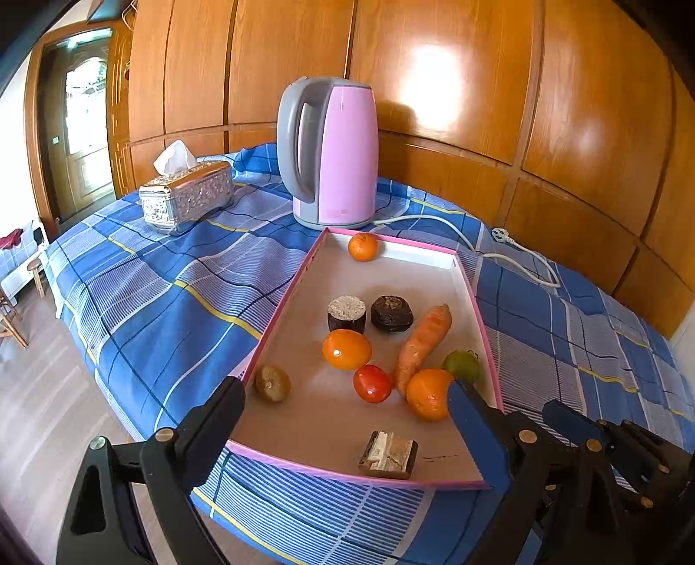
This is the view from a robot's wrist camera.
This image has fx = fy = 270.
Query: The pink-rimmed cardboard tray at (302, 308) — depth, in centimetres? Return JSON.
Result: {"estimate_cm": 25.9}
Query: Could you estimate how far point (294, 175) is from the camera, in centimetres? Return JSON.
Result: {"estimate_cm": 31.5}
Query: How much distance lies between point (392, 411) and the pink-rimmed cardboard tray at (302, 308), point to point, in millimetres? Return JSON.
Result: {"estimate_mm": 130}
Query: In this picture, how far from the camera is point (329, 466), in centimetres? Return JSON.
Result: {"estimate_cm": 15.1}
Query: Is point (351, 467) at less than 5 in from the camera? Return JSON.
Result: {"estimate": false}
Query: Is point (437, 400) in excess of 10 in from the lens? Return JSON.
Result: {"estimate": false}
